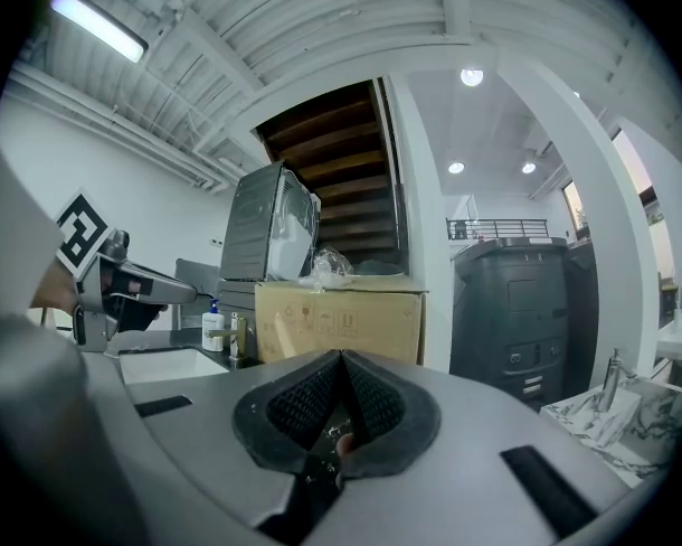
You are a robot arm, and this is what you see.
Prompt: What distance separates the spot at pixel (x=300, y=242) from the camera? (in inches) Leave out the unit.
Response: 44.9

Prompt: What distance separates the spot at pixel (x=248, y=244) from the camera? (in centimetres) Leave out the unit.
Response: 98.8

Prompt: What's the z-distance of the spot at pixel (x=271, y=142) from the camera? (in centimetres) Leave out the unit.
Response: 150.5

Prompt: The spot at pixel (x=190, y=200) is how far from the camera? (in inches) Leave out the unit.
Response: 74.4

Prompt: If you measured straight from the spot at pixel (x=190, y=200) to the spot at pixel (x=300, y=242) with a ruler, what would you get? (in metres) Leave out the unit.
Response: 2.250

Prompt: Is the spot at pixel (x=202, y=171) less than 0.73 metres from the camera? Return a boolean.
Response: False

